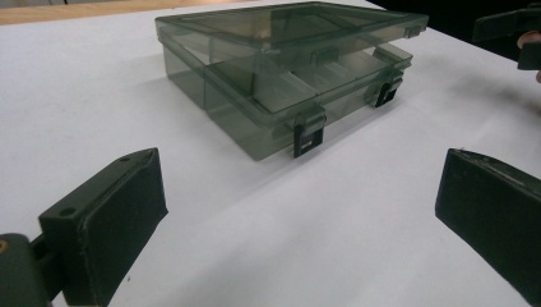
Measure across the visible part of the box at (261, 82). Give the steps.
True size ≈ 20.9 cm
Opposite edges: (184, 91), (405, 68)
Apparent size = √((405 - 184)² + (91 - 68)²) = 222 px
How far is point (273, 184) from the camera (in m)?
0.181
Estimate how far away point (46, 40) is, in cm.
25.9
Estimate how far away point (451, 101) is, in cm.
30.7
